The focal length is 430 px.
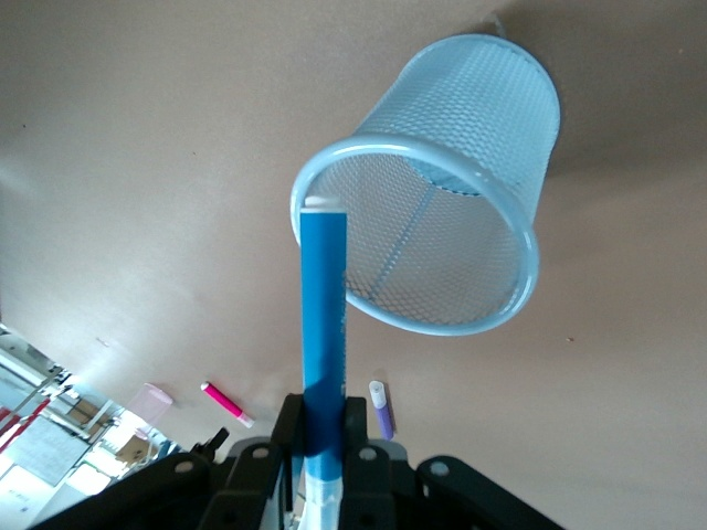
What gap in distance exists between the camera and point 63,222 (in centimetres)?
53.0

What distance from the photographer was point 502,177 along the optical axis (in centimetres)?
12.2

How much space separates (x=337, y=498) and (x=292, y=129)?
0.665 ft

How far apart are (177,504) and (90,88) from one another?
329 millimetres

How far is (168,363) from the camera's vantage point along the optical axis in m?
0.78

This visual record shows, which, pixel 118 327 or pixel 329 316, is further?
pixel 118 327

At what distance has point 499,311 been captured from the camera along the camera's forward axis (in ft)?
0.51

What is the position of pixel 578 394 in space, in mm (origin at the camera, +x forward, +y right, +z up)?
(322, 168, -97)

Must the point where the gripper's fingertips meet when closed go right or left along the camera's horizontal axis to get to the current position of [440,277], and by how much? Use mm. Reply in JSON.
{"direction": "right", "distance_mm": 49}

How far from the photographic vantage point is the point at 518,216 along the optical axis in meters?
0.12

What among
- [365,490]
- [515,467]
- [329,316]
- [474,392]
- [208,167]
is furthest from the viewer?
[515,467]

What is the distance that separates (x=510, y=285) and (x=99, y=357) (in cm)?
106.4

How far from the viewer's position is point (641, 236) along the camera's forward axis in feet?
0.69

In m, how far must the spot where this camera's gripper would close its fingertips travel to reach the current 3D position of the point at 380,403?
0.32

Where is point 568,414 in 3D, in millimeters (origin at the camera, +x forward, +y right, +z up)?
(347, 173, -121)

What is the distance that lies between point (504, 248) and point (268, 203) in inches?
7.80

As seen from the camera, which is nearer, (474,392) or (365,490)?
(365,490)

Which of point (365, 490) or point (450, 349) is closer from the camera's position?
point (365, 490)

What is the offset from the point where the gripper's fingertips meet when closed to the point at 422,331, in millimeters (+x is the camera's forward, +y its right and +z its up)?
(16, 39, 32)

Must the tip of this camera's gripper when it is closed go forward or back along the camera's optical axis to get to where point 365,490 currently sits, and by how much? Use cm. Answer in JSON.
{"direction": "back", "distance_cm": 6.5}

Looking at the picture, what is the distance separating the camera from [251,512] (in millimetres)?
88

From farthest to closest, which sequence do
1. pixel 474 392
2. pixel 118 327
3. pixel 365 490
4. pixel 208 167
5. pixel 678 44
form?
1. pixel 118 327
2. pixel 474 392
3. pixel 208 167
4. pixel 678 44
5. pixel 365 490

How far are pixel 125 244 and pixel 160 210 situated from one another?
0.13 metres

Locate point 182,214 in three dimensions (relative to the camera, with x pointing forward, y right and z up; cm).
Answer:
(39.0, -15.9, 4.8)

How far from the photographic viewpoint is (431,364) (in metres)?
0.39

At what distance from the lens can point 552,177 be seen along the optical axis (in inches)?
8.24

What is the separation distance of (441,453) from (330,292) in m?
0.47
